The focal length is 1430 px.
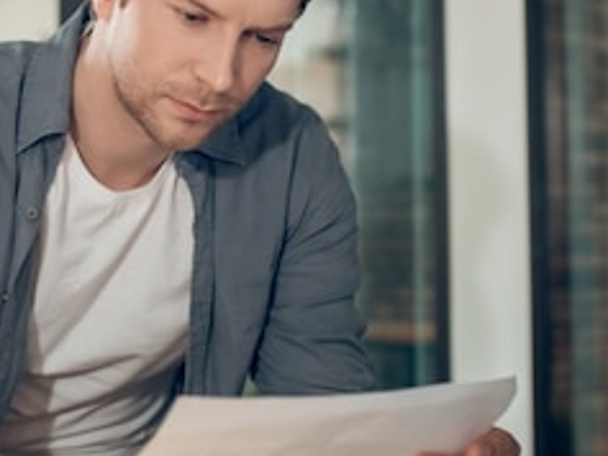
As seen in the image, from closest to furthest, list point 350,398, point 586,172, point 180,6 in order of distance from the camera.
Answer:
point 350,398 < point 180,6 < point 586,172

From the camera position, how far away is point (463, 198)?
8.51ft

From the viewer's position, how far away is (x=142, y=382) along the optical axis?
1.54 metres

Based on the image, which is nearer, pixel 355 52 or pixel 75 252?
pixel 75 252

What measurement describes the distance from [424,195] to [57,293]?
4.50ft

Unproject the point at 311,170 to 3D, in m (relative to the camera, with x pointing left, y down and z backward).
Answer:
(-0.01, -0.06, -1.55)

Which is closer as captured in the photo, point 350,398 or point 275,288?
point 350,398

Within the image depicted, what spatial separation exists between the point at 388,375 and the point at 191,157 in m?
1.39

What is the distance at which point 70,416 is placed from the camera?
4.98 feet

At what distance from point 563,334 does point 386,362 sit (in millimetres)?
419

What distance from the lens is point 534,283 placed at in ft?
8.23

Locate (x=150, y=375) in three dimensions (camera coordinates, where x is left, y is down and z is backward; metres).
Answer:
(0.17, 0.16, -1.54)

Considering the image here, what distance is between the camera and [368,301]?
9.38ft

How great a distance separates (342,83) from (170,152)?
4.57 feet

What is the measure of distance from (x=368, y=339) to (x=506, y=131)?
1.79ft

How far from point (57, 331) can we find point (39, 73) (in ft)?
0.89

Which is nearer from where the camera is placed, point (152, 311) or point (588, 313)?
point (152, 311)

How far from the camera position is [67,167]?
1.49m

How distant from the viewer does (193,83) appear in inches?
52.1

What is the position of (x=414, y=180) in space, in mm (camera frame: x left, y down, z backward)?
(-207, -91, -2758)

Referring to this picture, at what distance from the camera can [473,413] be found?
1.01 m

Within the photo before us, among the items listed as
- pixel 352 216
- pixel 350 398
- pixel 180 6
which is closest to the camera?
pixel 350 398

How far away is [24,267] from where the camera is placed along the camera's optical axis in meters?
1.40
